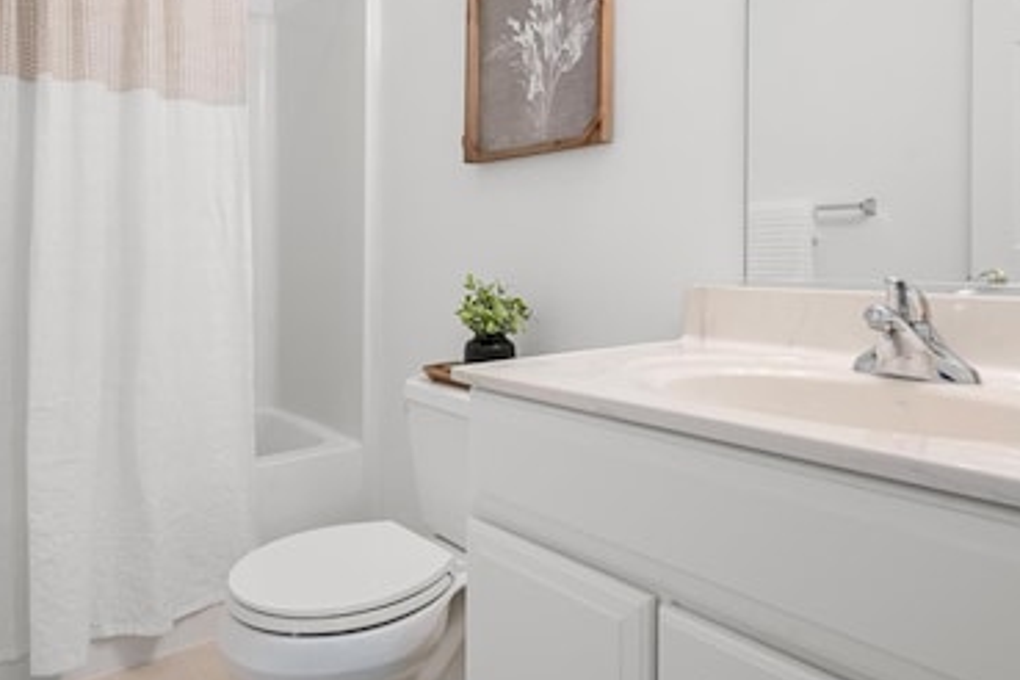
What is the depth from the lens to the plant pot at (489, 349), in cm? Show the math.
Edges: (463, 350), (516, 346)
Actual size across the line of sight ≈ 11.3 cm
Size in pixels = √((516 - 463)² + (350 - 346)²) = 53 px
Focal length ≈ 700 px
Depth = focal length · actual size / size in pixels = 700 · 11.3 / 53 = 149.2 cm
